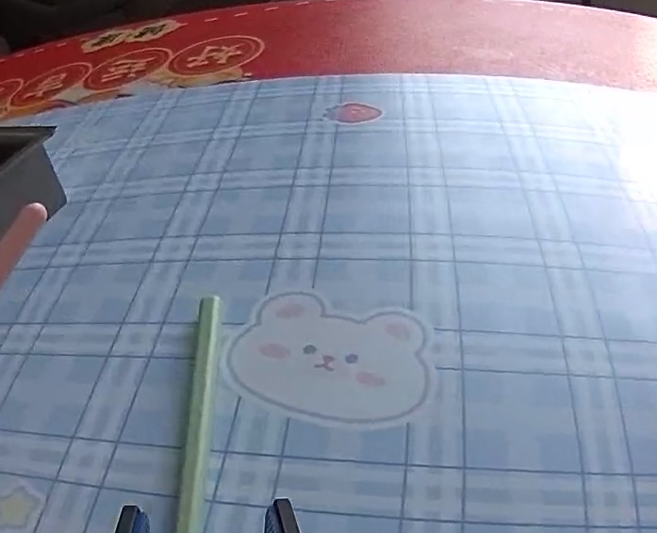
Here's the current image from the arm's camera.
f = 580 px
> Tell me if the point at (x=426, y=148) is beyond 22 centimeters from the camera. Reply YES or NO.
YES
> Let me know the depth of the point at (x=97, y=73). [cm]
42.9 centimeters
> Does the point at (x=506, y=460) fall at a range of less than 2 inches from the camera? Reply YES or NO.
NO
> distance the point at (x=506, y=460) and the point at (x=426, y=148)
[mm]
167 millimeters
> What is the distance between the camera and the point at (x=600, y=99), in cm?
31.8 centimeters
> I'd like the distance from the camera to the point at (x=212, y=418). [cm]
16.6 centimeters
